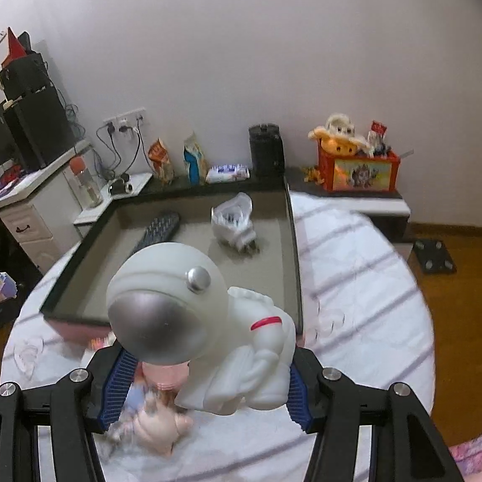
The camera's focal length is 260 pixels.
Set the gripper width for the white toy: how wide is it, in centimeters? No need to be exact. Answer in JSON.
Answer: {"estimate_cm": 5}
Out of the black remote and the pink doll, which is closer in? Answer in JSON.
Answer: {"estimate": "pink doll"}
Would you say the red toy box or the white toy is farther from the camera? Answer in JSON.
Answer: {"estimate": "red toy box"}
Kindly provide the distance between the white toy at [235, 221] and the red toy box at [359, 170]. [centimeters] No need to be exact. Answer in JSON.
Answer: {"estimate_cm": 80}
